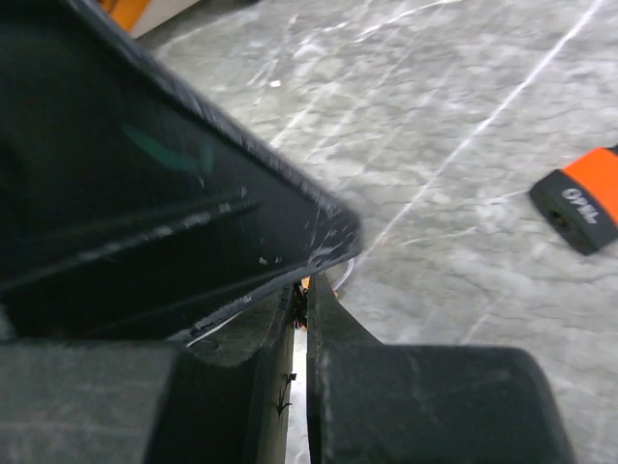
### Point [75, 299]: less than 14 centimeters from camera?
yes

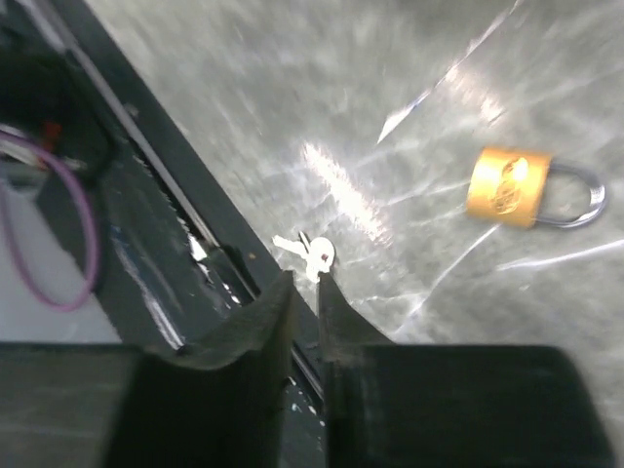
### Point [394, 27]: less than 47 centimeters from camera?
yes

